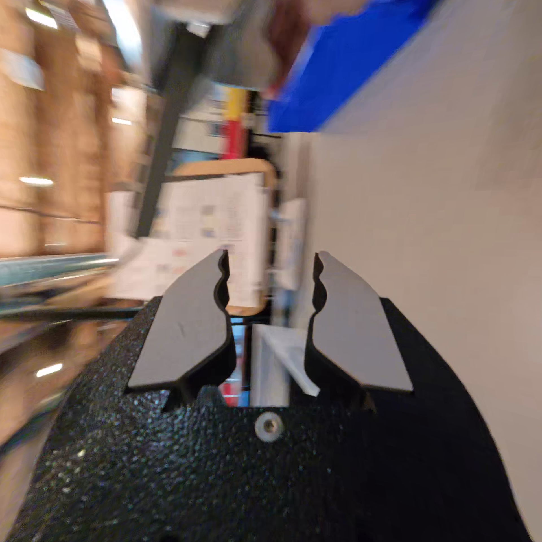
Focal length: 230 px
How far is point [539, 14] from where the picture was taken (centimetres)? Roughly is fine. The camera is 14 cm from point [539, 14].
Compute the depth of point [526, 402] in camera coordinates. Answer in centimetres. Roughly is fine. Depth: 14 cm.
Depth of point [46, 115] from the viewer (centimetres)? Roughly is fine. Approximately 339 cm.
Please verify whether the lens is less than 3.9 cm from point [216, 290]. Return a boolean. false
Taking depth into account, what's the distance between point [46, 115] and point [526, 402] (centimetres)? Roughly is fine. Close to 536 cm.
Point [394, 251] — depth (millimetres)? The camera is 248 mm from point [394, 251].
